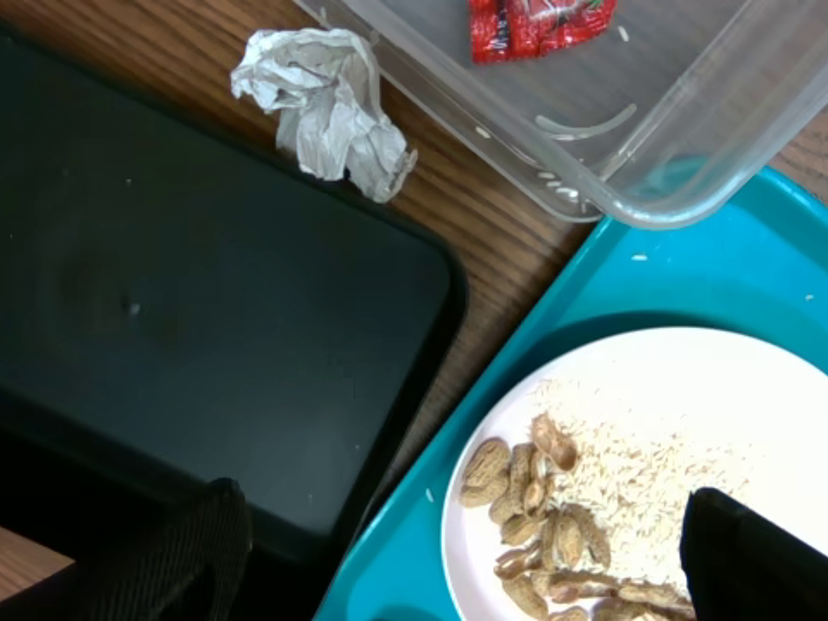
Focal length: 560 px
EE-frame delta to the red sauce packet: right 20 mm, then up 75 mm, then forward 149 mm
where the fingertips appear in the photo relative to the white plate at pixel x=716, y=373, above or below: below
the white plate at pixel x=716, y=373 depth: 228 mm
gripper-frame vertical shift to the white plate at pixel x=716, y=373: down 51 mm
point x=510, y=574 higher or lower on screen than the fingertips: lower
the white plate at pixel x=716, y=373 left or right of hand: right
